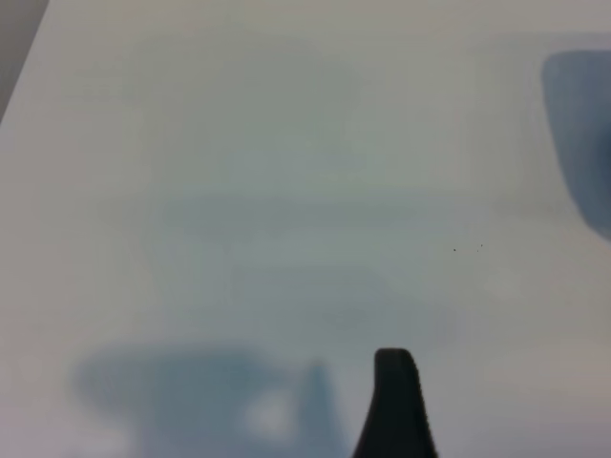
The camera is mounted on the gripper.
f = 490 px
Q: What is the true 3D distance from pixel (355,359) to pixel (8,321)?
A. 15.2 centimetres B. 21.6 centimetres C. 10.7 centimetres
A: B.
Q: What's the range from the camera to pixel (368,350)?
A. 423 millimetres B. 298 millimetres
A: B.
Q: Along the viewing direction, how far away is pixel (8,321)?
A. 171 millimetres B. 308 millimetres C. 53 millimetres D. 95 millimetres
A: B.
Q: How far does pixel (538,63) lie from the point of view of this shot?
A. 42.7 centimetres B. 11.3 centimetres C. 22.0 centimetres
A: A.
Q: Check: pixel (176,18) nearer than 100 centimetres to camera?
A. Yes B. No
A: A.
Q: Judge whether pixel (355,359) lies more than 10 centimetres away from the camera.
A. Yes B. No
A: A.
